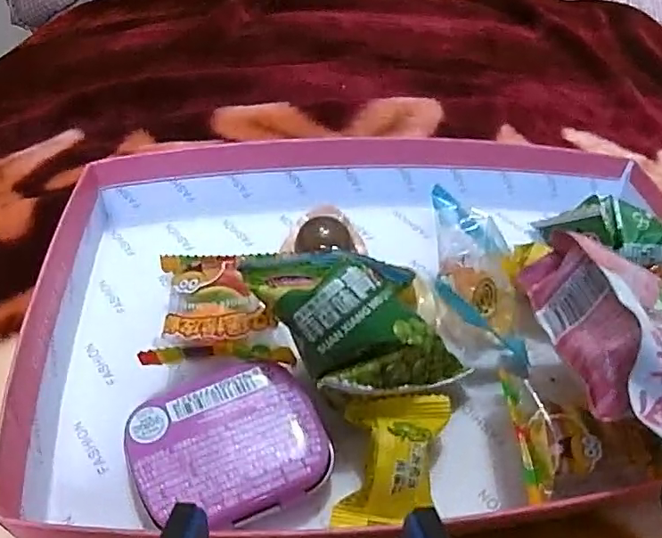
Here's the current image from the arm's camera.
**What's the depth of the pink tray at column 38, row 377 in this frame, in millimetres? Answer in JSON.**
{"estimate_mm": 163}

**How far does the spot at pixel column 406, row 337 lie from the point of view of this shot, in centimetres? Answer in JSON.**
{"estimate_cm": 15.9}

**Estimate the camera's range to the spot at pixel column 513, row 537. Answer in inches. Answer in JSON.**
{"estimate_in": 5.8}

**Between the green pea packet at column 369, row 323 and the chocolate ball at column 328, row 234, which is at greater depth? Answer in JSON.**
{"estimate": "chocolate ball"}

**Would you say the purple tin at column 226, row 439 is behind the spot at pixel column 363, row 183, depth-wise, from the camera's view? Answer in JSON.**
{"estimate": false}

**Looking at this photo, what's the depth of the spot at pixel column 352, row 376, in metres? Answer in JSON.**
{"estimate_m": 0.157}

